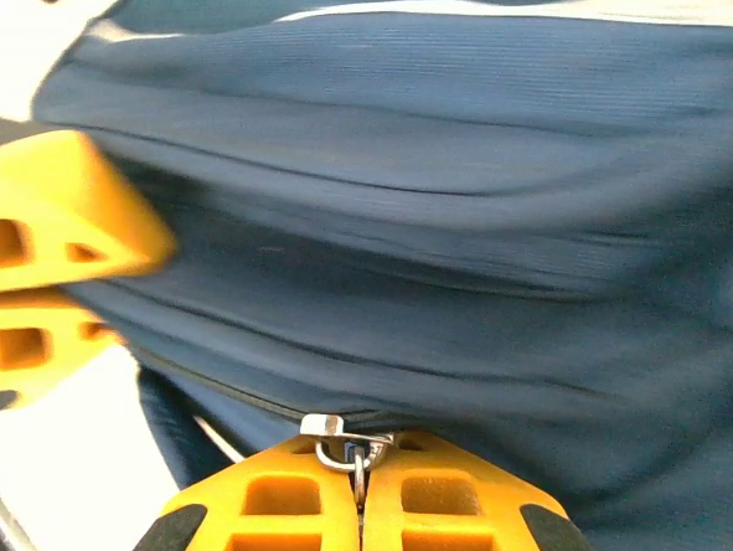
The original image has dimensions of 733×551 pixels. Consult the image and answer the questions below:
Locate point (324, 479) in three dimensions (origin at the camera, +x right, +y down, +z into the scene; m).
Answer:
(-0.006, 0.030, 0.071)

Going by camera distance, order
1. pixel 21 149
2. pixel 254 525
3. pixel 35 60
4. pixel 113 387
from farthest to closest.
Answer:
pixel 35 60 > pixel 113 387 > pixel 21 149 > pixel 254 525

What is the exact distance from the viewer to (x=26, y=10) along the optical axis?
52.5 cm

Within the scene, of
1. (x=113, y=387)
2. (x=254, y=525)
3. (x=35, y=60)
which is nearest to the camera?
(x=254, y=525)

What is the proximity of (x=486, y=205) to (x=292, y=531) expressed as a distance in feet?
0.163

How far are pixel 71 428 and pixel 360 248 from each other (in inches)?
15.25

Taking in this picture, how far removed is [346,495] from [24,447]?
448 mm

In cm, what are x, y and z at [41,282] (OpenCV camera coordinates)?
(-6.5, 0.1, 9.7)

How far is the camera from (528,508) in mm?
63

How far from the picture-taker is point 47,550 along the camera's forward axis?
36.2 centimetres

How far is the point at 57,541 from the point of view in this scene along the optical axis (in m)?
0.358

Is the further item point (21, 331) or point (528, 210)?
point (21, 331)

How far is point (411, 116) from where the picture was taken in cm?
8.3

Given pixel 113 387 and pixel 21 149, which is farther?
pixel 113 387

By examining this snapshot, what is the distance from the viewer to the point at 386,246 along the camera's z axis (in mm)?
78

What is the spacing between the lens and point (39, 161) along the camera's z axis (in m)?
0.096

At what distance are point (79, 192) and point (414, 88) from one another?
0.232ft

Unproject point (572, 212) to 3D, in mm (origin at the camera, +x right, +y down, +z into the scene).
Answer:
(27, -8, 65)

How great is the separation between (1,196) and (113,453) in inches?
12.30

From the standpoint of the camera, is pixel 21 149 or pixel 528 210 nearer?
pixel 528 210

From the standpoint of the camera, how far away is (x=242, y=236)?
9.9cm

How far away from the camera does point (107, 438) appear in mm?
349
